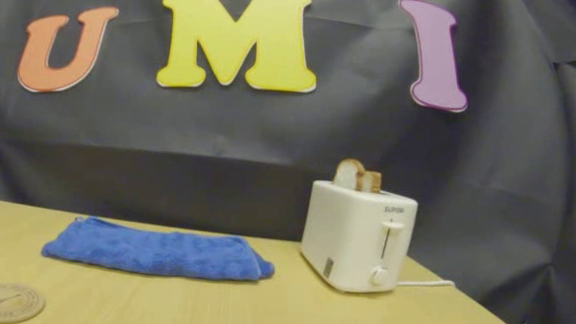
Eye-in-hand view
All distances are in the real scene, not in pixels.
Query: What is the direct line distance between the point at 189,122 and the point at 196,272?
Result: About 458 mm.
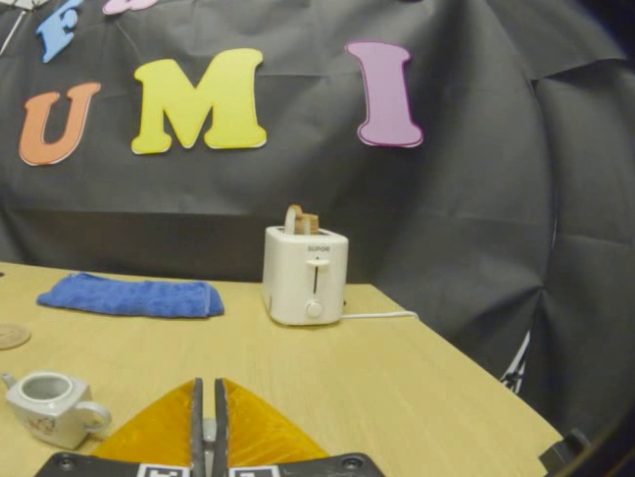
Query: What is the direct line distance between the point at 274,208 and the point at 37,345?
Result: About 604 mm.
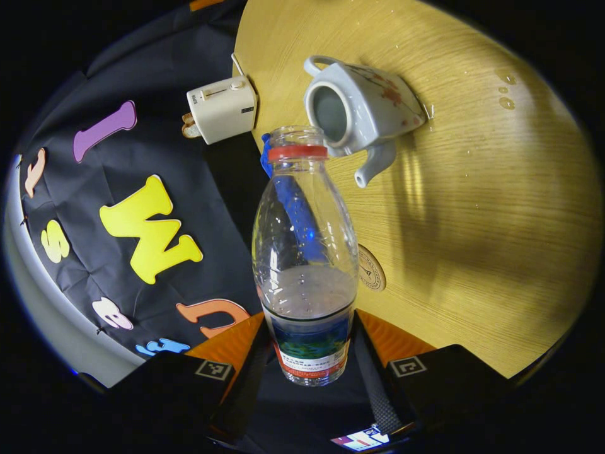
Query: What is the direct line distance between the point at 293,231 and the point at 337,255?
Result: About 24 mm.
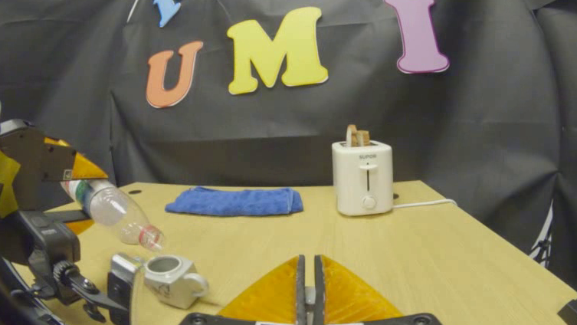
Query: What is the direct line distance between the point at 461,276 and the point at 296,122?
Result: About 692 mm.
